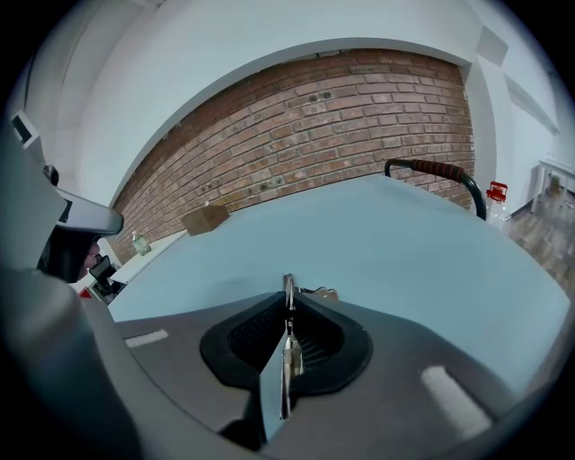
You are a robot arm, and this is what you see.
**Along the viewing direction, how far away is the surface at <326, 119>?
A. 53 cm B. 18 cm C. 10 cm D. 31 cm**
A

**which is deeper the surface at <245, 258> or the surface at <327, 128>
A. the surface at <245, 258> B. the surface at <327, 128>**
B

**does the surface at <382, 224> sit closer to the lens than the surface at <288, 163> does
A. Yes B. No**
A

